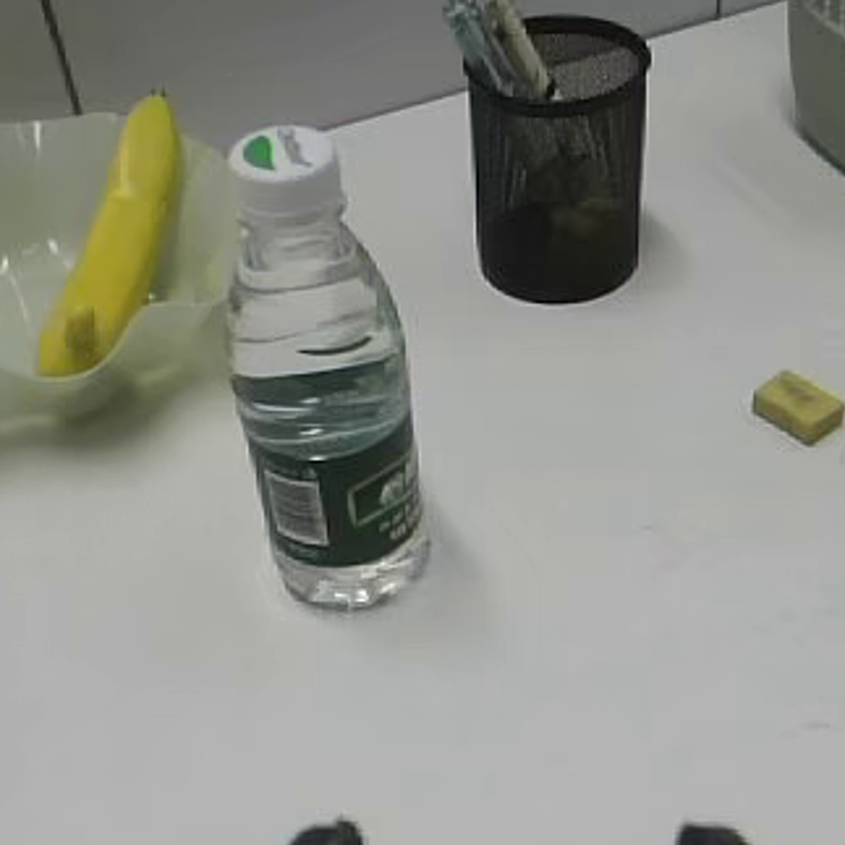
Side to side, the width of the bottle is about 55 millimeters.
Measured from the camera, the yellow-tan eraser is 525 millimeters away.
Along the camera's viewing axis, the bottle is 389 millimeters out.
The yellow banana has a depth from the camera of 548 millimeters.
